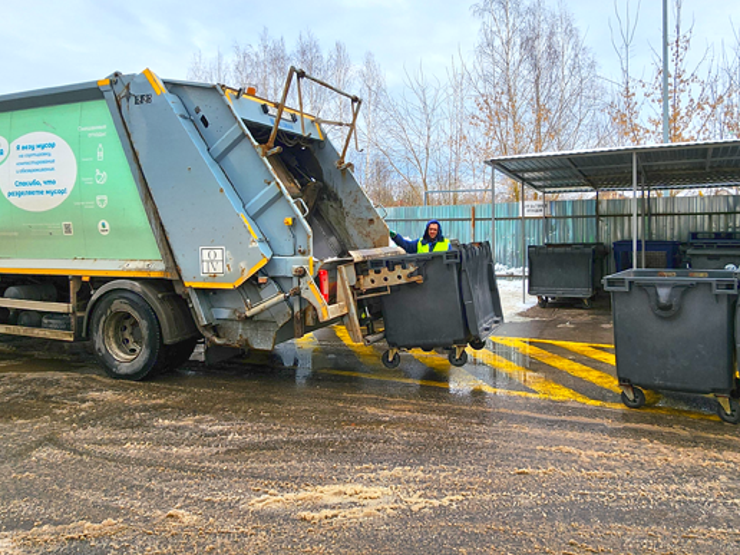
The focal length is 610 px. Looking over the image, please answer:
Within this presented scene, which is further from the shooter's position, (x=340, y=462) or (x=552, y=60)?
(x=552, y=60)

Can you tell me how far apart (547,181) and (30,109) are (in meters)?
11.0

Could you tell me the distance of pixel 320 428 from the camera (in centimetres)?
472

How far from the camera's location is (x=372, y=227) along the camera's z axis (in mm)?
6664

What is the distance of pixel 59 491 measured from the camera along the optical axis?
371cm

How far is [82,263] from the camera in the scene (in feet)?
20.0

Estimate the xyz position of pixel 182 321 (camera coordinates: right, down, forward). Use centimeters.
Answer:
(-177, 40, 593)

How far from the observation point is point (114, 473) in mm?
3936

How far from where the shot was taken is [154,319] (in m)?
5.89

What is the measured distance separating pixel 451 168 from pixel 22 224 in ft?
58.6

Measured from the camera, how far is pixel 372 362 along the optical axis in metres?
6.94

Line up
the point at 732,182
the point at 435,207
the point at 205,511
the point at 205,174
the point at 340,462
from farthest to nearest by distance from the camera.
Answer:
the point at 435,207 > the point at 732,182 > the point at 205,174 > the point at 340,462 > the point at 205,511

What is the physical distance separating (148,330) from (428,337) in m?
2.65

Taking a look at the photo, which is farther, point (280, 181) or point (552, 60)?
point (552, 60)

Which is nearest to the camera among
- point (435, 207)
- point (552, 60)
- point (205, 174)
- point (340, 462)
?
point (340, 462)

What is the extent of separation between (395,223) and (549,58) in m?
8.43

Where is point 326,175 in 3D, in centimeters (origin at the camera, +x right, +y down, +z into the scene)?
(-47, -115, 677)

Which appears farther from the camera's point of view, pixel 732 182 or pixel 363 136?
pixel 363 136

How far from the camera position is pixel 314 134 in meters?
6.62

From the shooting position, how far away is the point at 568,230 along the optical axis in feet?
49.8

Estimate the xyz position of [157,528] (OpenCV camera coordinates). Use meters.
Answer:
(-1.07, 1.25, 3.21)

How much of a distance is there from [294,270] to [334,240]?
152 cm

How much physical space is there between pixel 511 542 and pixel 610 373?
12.0 ft
